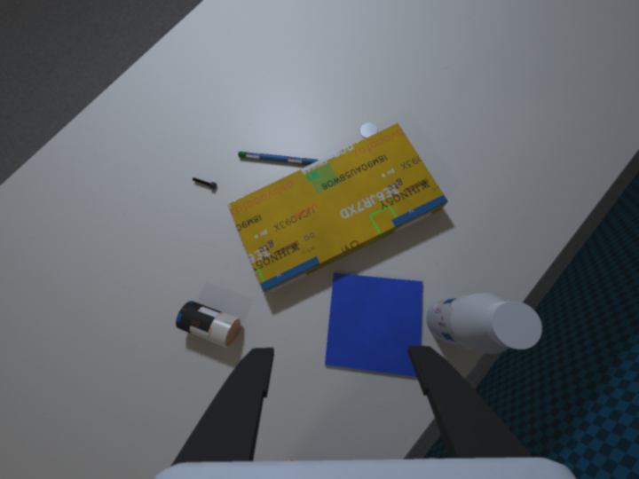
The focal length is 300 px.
how do i move the hand so it points straight at the pen, left/right and up/down
Answer:
left by 6.2 centimeters, then up by 3.7 centimeters
How far should you strafe to line up with the battery?
Answer:
left by 12.7 centimeters
gap between jaw tips and the coin?
Answer:
32.6 centimeters
Sideways distance, fingertips to the bolt?
Answer:
left by 15.5 centimeters
Robot, how far forward along the gripper's pointing direction is the pen from your fingertips?
Answer:
29.5 centimeters
Would you say the tile located at column 374, row 323 is less than 9 centimeters from the gripper's fingertips?
Answer:
no
